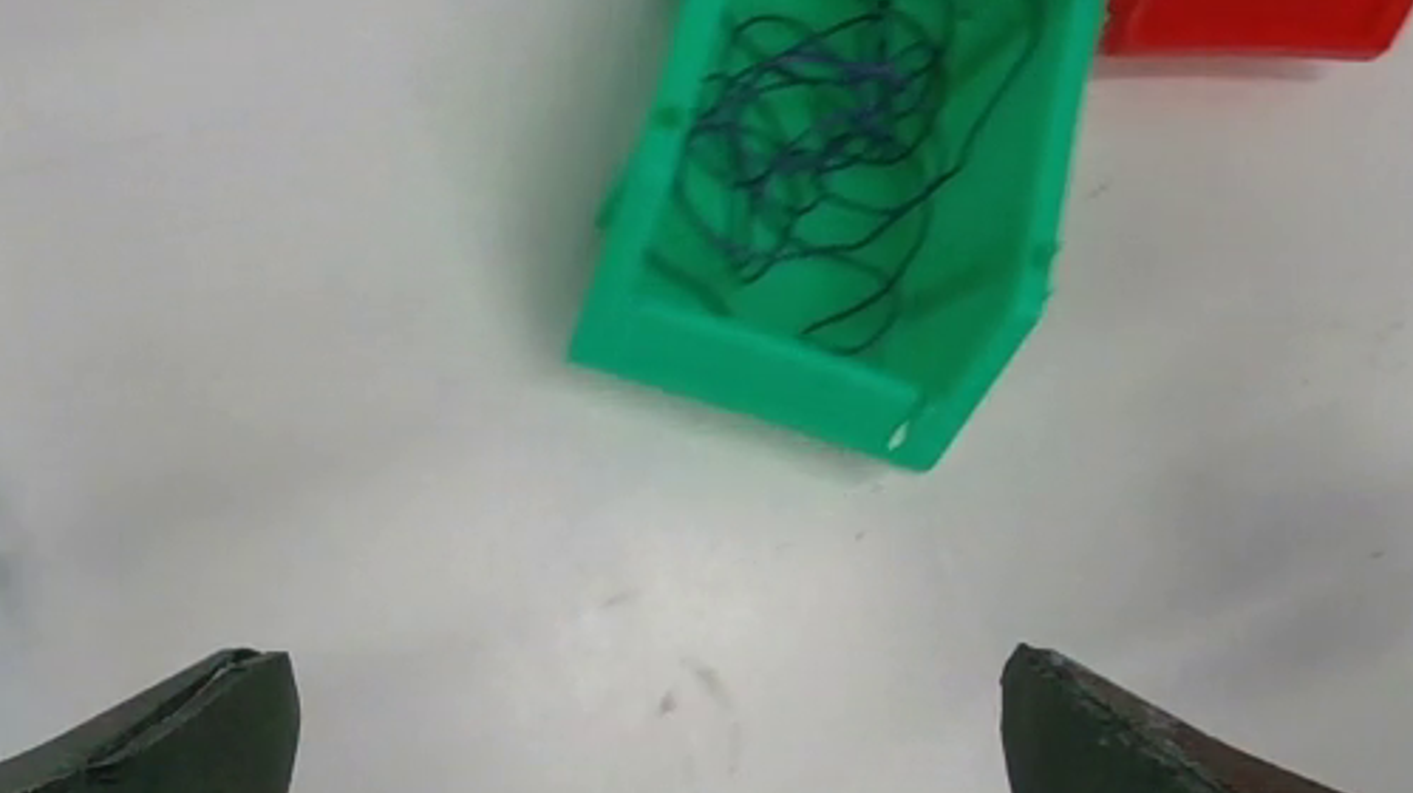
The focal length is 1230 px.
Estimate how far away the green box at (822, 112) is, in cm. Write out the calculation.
Actual size ≈ 11.9 cm
Edge pixels: (662, 69), (1067, 178)
Size in the image = √((1067 - 662)² + (178 - 69)²) = 419 px
Distance from the camera = focal length · actual size / size in the image = 1230 · 11.9 / 419 = 34.9 cm
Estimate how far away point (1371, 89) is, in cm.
47.4
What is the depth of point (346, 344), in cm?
36.4
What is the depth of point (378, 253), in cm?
36.9
